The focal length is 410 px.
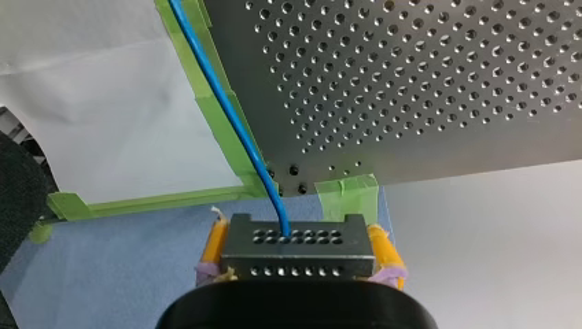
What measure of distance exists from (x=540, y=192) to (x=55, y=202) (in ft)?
2.373

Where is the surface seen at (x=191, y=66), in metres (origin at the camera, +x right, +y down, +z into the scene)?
(-0.097, -0.105, 0.396)

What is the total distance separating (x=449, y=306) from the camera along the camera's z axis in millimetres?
722

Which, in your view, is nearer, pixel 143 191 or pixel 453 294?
pixel 143 191

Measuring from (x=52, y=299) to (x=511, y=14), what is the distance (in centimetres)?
76.1

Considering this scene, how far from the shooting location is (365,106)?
401mm

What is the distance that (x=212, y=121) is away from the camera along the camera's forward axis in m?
0.439

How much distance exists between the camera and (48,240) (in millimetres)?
664

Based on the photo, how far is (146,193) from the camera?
54.6cm

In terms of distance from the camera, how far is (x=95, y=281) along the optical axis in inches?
26.99

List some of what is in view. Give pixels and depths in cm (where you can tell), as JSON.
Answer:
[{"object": "grey perforated metal connector", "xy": [298, 255]}, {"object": "thin blue cable", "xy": [227, 111]}, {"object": "perforated steel counter", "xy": [427, 82], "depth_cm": 37.7}]

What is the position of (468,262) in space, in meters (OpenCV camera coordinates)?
(0.296, 0.145, 0.696)

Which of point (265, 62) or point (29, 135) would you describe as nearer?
point (265, 62)

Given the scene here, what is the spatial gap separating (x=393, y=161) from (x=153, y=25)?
27.2cm

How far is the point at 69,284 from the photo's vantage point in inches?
27.09

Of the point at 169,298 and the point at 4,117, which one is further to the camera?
the point at 169,298

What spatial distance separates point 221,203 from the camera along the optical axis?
0.627 m

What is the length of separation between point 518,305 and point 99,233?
2.311 ft
